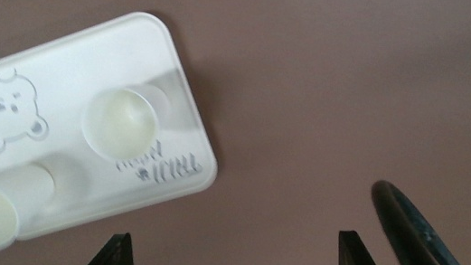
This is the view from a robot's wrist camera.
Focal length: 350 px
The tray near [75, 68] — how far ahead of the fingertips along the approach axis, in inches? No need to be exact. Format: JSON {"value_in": 10}
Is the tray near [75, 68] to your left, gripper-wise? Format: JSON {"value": true}
